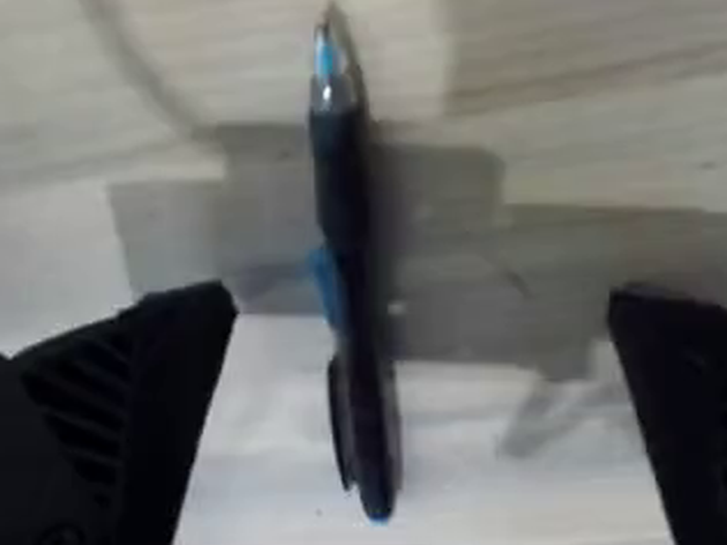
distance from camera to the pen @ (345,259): 8 inches
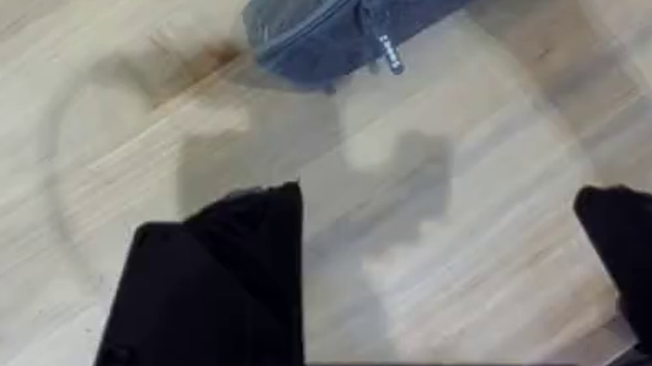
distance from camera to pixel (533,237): 19 inches
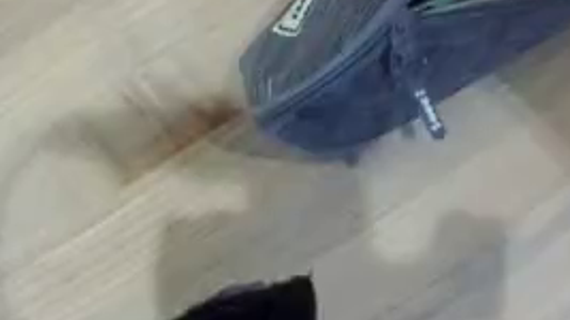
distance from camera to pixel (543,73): 18 inches
